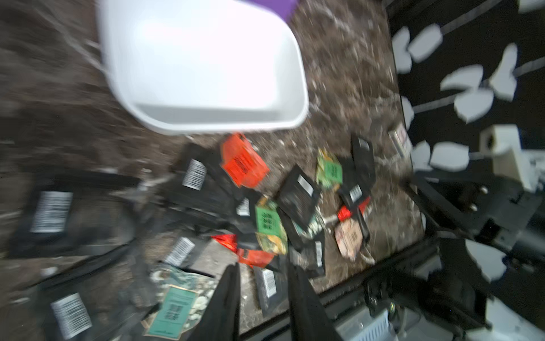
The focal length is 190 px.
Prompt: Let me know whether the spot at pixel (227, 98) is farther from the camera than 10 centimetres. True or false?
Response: True

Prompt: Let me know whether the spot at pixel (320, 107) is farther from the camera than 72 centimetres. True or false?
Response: False

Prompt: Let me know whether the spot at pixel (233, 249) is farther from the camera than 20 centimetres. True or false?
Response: True

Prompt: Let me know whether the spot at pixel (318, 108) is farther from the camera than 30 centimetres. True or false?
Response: True

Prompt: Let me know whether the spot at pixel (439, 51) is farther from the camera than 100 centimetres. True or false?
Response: False

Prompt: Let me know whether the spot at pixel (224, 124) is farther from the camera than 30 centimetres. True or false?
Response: False

